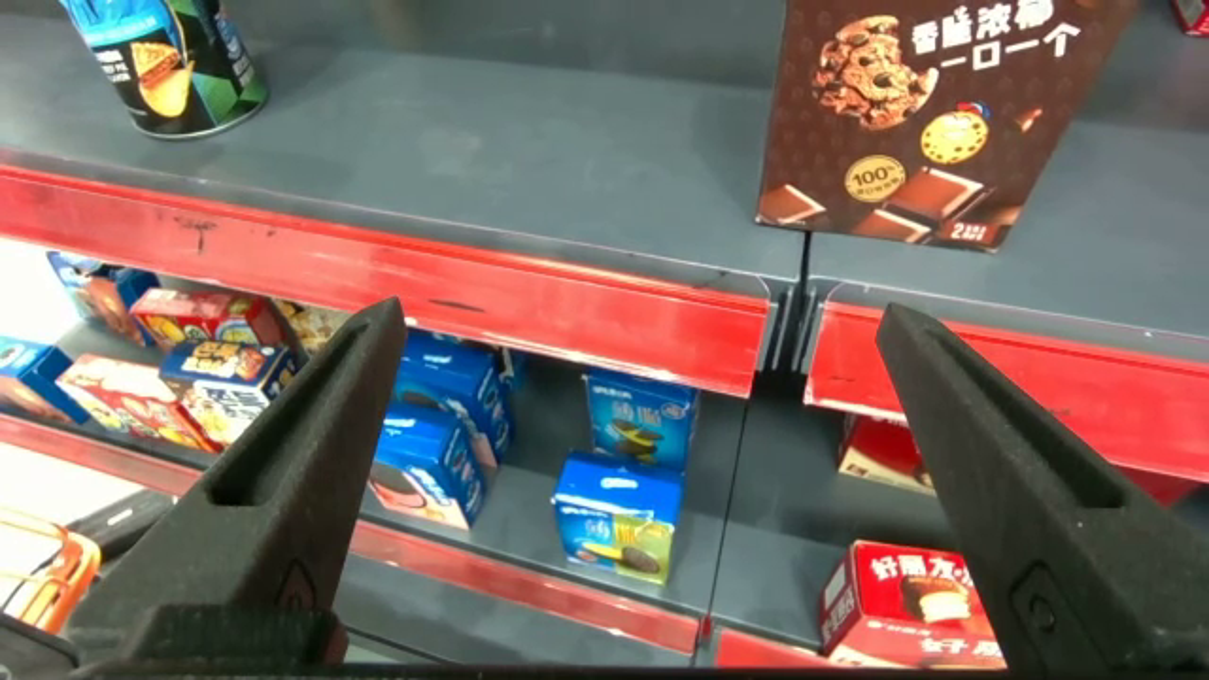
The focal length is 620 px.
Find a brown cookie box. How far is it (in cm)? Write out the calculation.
Pixel: (936, 116)
Endpoints: (773, 96), (1066, 126)
Size in pixels = √((1066 − 773)² + (126 − 96)²) = 295 px
Physical size ≈ 9.0 cm
Depth = focal length × physical size / size in pixels = 620 × 9.0 / 295 = 18.9 cm
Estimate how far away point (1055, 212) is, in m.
0.246
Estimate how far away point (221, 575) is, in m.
0.065
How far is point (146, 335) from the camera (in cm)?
73.1
